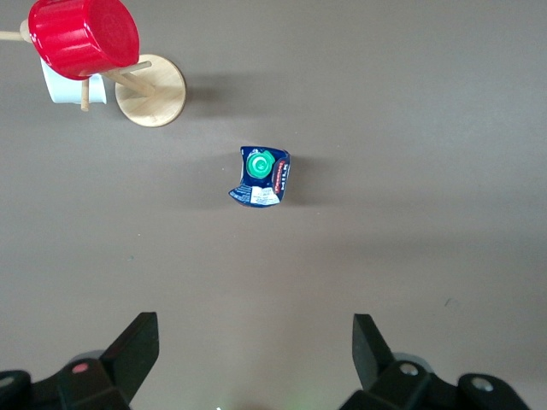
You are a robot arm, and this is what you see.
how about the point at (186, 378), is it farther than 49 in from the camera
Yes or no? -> no
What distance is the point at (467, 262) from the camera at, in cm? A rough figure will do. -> 63 cm
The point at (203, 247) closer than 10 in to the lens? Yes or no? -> no
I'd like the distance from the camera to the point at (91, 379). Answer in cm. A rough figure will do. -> 10 cm
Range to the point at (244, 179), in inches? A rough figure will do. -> 17 in
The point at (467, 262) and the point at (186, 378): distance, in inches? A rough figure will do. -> 24 in
